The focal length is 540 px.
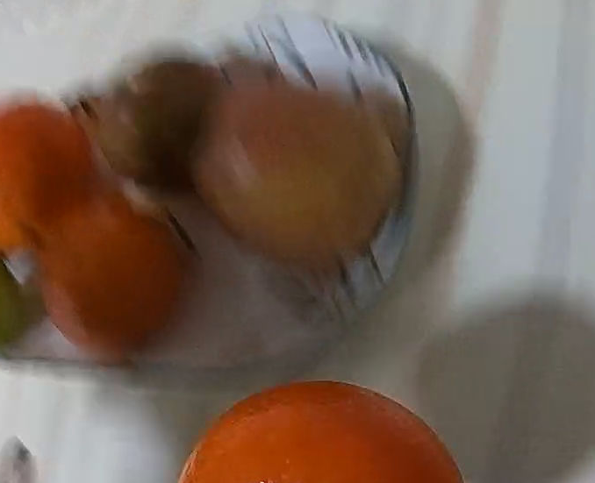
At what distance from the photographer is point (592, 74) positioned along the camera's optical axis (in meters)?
0.199

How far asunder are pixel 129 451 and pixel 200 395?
0.049m

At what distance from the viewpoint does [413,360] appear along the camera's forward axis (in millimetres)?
191

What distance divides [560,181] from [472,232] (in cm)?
4.1

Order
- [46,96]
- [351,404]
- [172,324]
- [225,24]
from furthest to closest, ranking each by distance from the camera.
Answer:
[46,96], [225,24], [172,324], [351,404]

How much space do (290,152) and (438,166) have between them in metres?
0.081

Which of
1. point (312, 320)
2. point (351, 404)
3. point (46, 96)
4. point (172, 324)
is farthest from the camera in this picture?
point (46, 96)

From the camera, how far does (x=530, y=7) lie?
223mm

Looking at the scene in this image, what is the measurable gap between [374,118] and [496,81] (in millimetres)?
80

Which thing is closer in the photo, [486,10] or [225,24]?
[486,10]

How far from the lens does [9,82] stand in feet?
1.358

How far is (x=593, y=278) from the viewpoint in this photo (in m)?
0.173

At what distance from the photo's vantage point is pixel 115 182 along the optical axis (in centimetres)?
27.5

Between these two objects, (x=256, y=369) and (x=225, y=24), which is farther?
(x=225, y=24)

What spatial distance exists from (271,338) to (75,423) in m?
0.127

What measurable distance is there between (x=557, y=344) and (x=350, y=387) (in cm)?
10.3

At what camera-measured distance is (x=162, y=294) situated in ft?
0.680

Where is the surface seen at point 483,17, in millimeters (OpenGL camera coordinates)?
(84, 110, -231)

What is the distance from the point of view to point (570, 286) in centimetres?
17.6

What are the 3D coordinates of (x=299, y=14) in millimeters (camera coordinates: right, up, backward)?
(0, 126, -280)

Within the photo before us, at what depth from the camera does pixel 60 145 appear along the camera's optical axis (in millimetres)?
246

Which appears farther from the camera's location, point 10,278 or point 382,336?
point 10,278

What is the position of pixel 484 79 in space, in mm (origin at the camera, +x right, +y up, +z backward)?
(79, 74, -219)
